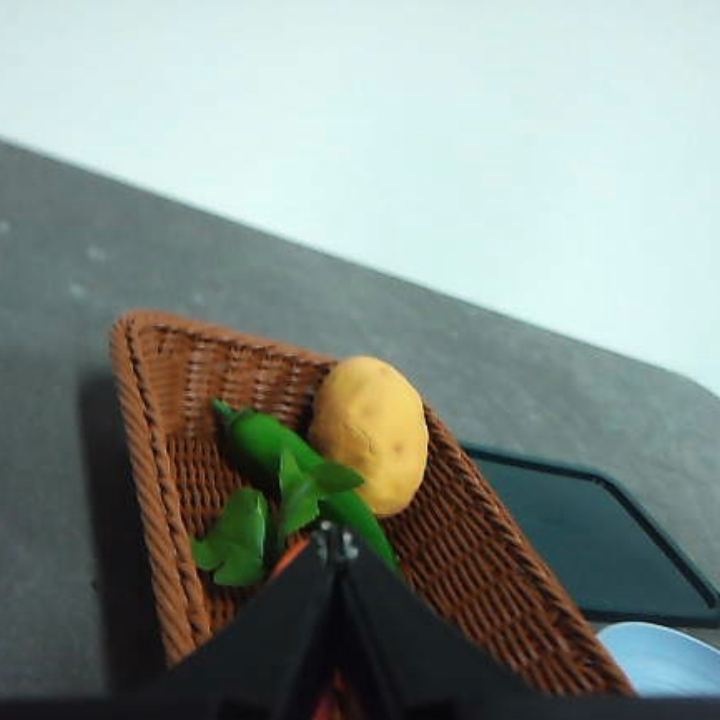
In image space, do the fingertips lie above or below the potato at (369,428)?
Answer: below
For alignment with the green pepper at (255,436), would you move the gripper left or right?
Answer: left
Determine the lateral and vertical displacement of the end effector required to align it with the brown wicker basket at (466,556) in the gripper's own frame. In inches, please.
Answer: right: 2.6 in, down: 5.3 in
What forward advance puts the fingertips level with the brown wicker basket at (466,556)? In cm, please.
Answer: 21.2 cm
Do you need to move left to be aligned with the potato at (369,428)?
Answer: no
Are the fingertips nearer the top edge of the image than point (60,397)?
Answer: no
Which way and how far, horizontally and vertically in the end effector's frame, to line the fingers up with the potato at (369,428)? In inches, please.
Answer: right: 0.7 in, down: 3.0 in
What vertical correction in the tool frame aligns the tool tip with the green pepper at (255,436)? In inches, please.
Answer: down: 3.1 in
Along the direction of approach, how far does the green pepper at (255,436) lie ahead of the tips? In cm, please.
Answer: 23.7 cm
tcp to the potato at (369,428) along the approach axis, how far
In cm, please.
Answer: 24.1 cm
